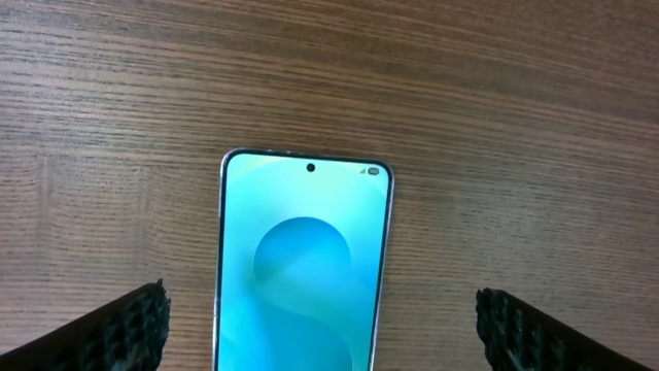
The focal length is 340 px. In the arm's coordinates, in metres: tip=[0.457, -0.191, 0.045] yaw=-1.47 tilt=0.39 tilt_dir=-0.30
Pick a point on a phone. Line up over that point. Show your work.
Phone: at (305, 202)
Spot straight below the gripper: (309, 254)
Gap right in the picture ≈ -0.003 m
Gap up in the picture ≈ 0.022 m
Picture right, in the arm's axes = (cos(yaw), sin(yaw)) = (cos(-1.47), sin(-1.47)) = (0.101, -0.995)
Picture up, in the arm's axes = (-sin(yaw), cos(yaw)) = (0.995, 0.101)
Move = gap right * picture right + gap up * picture up = -0.003 * (0.101, -0.995) + 0.022 * (0.995, 0.101) = (0.022, 0.005) m
Goal = tip + move = (0.457, -0.191) + (0.022, 0.005) = (0.479, -0.186) m
Distance to move = sqrt(0.022^2 + 0.005^2) = 0.023 m
Lined up before moving (within 0.02 m)? 0.023 >= 0.02, so no
